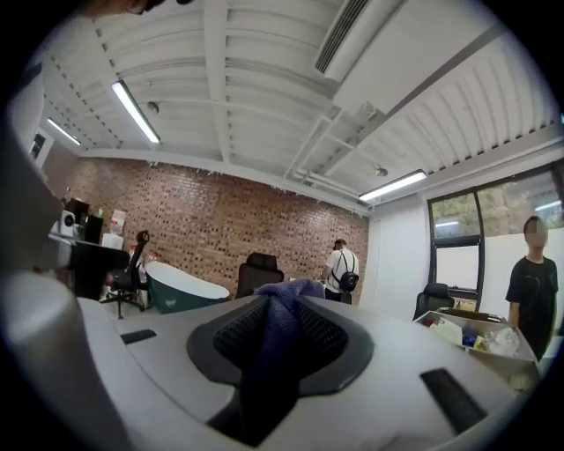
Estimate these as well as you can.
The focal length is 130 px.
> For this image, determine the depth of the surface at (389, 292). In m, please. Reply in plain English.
The surface at (389, 292) lies at roughly 2.22 meters from the camera.
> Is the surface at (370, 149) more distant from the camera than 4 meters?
no
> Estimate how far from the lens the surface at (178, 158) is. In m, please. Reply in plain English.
From where the picture was taken, the surface at (178, 158) is about 1.97 meters away.
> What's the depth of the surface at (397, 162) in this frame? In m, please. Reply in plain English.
The scene depth at the surface at (397, 162) is 1.64 meters.
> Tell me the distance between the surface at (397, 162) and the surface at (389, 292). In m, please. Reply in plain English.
The estimated distance from the surface at (389, 292) to the surface at (397, 162) is 2.56 meters.
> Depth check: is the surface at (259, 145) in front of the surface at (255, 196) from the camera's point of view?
yes
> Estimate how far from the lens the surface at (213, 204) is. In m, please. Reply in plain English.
The surface at (213, 204) is at a depth of 2.14 meters.
